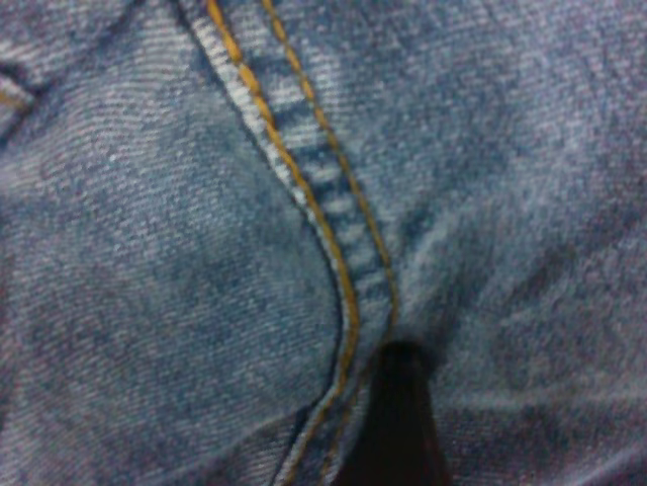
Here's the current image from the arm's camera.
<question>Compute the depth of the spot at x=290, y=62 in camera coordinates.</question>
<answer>roughly 10.8 cm</answer>
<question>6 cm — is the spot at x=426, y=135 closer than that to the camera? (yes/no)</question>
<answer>no</answer>
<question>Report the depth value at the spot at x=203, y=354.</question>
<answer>roughly 11.7 cm</answer>
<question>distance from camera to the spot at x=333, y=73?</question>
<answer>roughly 10.9 cm</answer>
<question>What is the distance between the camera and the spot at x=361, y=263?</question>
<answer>roughly 11.5 cm</answer>
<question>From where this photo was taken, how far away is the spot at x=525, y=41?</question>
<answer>roughly 10.9 cm</answer>
